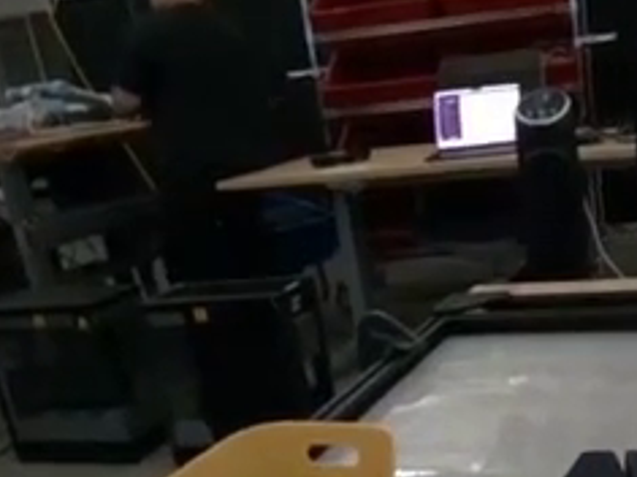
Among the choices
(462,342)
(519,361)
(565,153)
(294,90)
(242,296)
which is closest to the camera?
(519,361)

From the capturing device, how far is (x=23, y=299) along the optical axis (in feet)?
10.275

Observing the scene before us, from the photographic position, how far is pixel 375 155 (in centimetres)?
364.0

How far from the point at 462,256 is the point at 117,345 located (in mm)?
1403

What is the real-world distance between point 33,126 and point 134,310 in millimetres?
1524

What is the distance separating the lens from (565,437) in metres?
0.544

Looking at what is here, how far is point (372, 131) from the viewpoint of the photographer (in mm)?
4049

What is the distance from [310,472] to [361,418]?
0.523 ft

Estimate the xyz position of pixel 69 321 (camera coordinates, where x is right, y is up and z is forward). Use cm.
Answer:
(-74.2, -26.6, 295.3)

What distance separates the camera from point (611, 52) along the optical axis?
3684 mm

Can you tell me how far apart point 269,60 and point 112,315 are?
6.570 ft

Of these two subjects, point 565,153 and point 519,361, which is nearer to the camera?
point 519,361

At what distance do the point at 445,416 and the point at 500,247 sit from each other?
2.960m

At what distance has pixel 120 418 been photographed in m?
2.939

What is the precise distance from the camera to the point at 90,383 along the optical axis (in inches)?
117.52

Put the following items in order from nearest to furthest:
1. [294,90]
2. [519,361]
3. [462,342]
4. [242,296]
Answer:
[519,361] < [462,342] < [242,296] < [294,90]

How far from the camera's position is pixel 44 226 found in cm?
374.7

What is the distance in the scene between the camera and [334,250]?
12.422 feet

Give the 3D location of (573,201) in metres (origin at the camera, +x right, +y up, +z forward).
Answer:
(0.525, 0.080, 1.782)

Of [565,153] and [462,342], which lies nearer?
[462,342]

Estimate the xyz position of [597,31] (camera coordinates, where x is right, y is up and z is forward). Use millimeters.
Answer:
(1185, 894, 3704)

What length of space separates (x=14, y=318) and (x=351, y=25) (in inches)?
75.82
